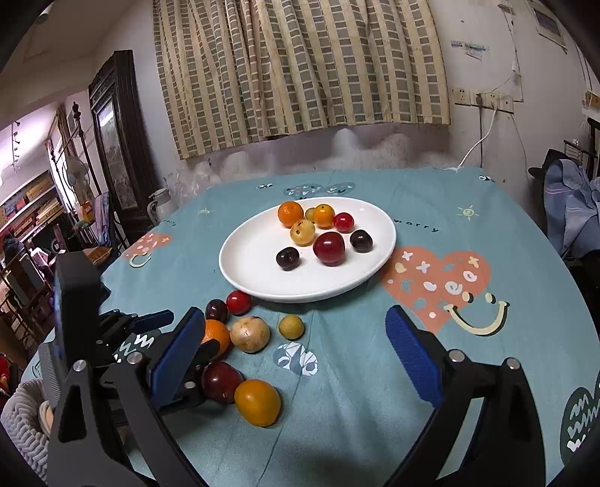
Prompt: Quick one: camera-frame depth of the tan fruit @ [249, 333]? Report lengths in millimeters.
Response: 210 millimeters

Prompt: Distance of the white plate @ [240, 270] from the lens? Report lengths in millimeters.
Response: 324 millimeters

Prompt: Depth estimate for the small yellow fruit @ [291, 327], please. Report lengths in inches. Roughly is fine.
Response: 9 inches

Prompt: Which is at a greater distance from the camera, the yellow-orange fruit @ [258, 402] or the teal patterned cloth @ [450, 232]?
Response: The teal patterned cloth

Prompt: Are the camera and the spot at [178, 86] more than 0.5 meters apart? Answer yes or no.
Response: Yes

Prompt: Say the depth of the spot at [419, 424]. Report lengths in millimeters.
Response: 119 millimeters

